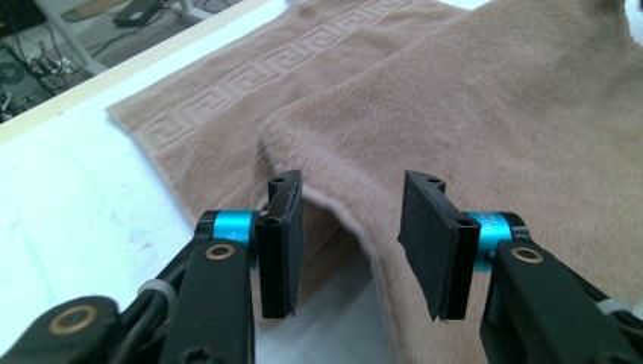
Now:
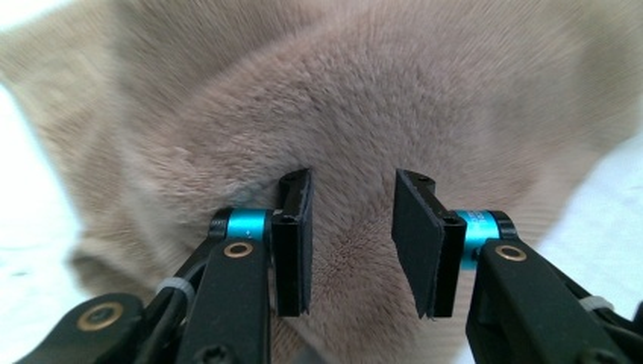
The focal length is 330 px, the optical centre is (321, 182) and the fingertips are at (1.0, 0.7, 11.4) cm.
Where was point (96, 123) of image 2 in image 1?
[190, 154]
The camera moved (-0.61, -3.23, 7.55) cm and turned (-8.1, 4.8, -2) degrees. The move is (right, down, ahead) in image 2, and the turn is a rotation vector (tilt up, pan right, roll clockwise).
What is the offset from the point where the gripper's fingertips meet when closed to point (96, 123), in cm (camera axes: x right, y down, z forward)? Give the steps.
Match in image 1: (190, 154)
Lens distortion: small
Corrected for the turn = (190, 154) rotated by (8.1, -4.8, 2) degrees = (155, 99)
Parallax in x = 155 − 96 = 59 px
Pixels from centre = 155 − 321 = -166 px
Depth = (focal length × move right − pixels from centre × move ahead) / parallax = (330 × (-0.61) − (-166) × 7.55) / 59 = (-201.3 − (-1253.3)) / 59 = 1052 / 59 = 17.8 cm
Right of the camera ≈ -12.3 cm
Down from the camera ≈ -3.2 cm
From the fingertips = (right, down, depth) − fingertips = (-12.3, -3.2, 17.8) − (1.0, 0.7, 11.4) = (-13.3, -3.9, 6.4) cm
Would the fingertips close on that exact spot? no
